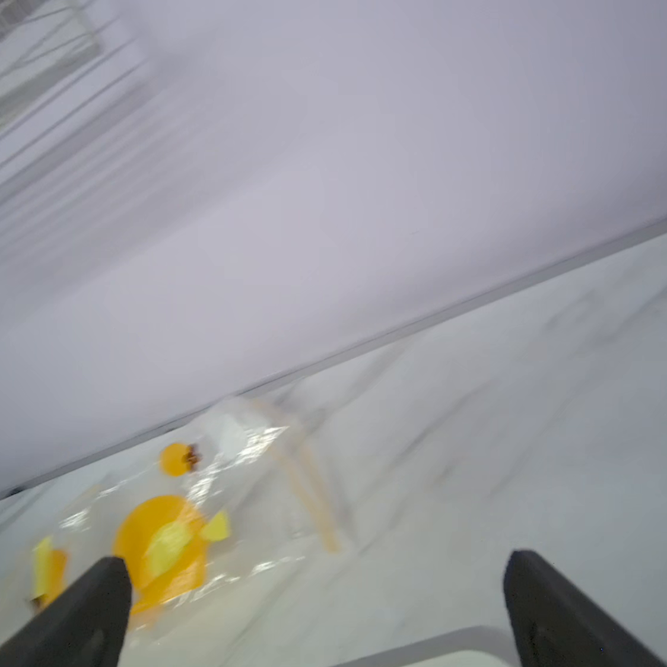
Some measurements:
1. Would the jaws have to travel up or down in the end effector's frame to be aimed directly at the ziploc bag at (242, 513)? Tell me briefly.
Move down.
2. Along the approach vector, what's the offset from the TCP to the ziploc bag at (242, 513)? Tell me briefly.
Estimated 206 millimeters.
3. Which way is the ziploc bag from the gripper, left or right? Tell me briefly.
Confirmed: left.
